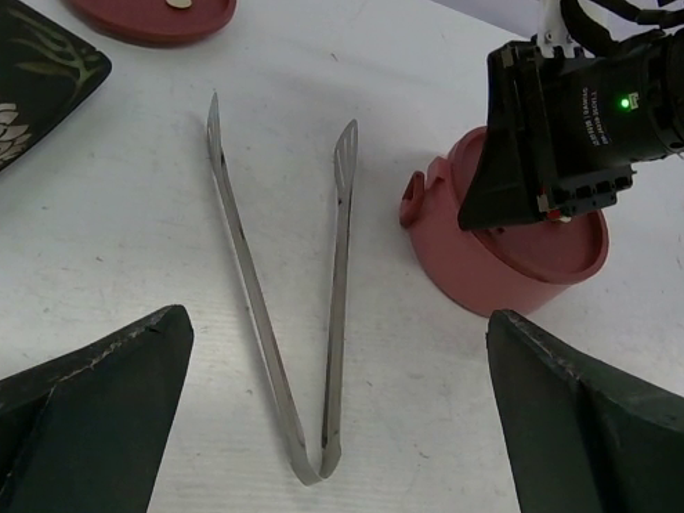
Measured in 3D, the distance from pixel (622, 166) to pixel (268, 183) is 243 millimetres.
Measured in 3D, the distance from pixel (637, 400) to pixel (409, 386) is 298 millimetres.
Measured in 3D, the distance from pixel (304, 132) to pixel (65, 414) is 394 millimetres.
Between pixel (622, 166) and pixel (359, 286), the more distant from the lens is pixel (359, 286).
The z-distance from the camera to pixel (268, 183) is 417 millimetres.
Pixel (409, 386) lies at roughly 372 millimetres from the camera.
